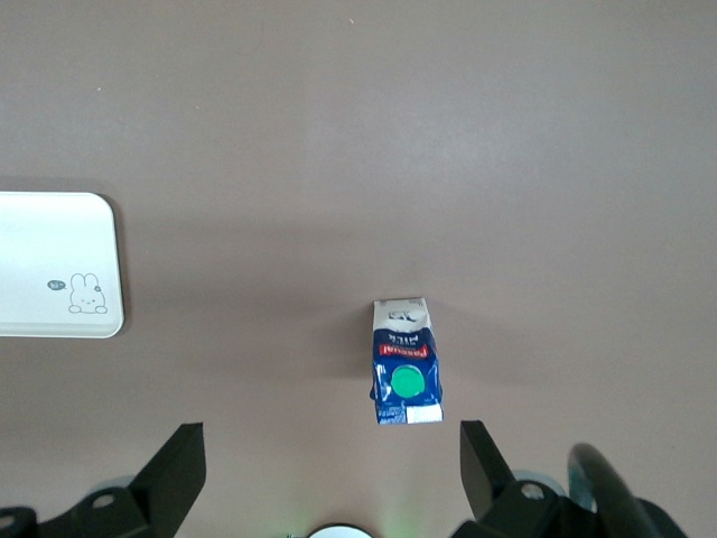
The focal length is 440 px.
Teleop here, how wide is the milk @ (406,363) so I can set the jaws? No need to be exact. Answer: Approx. 7 cm
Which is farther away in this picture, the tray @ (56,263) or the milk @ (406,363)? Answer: The tray
